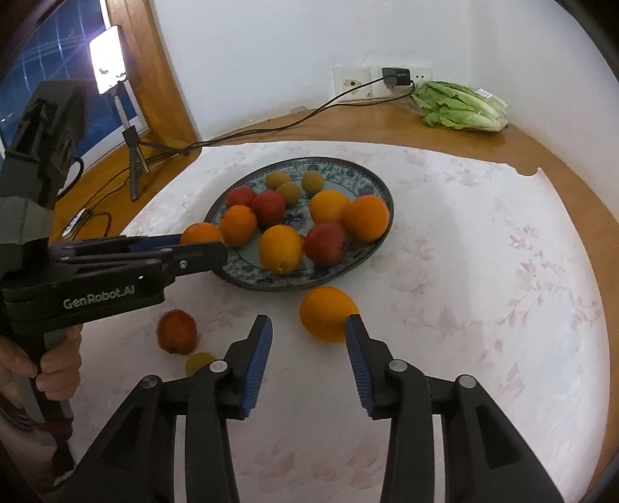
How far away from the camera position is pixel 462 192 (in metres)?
0.21

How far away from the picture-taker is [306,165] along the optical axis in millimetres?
257

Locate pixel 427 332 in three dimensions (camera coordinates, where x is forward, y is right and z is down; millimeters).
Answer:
(135, 76, 47)

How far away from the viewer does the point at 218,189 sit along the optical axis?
285mm

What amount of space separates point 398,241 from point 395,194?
0.209ft

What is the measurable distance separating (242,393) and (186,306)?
0.451 ft

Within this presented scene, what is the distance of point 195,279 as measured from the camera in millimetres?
196

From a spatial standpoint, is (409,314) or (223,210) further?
(223,210)

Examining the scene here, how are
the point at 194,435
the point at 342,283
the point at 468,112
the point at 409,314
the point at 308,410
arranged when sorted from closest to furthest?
the point at 194,435, the point at 308,410, the point at 409,314, the point at 342,283, the point at 468,112

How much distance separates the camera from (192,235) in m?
0.15

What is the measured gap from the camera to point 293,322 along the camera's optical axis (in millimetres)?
158

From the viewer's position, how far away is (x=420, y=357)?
0.416 ft

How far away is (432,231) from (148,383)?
0.21 m

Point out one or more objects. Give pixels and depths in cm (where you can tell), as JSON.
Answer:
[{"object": "white floral cloth", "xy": [484, 270], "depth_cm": 15.0}, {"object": "loose orange", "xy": [326, 313], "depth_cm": 12.0}, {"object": "held orange", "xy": [200, 233], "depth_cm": 15.5}, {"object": "red fruit", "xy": [177, 331], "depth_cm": 13.8}, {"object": "small yellow fruit", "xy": [199, 362]}, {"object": "light", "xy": [131, 154], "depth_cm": 34.8}]

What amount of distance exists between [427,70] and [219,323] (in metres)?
0.69

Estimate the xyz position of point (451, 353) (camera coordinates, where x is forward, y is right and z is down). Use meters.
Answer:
(0.122, 0.089, 0.059)

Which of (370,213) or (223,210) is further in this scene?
(223,210)

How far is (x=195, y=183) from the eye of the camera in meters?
0.31
